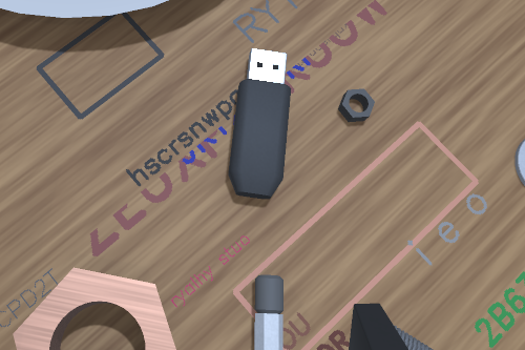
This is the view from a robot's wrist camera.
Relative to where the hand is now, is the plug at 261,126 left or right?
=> Right.
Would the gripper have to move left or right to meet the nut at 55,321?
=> Left.
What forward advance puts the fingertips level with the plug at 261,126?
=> 7.5 centimeters.
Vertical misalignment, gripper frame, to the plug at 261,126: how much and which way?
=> Up 1.6 centimeters.
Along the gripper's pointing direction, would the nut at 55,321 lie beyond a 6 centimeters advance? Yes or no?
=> No.
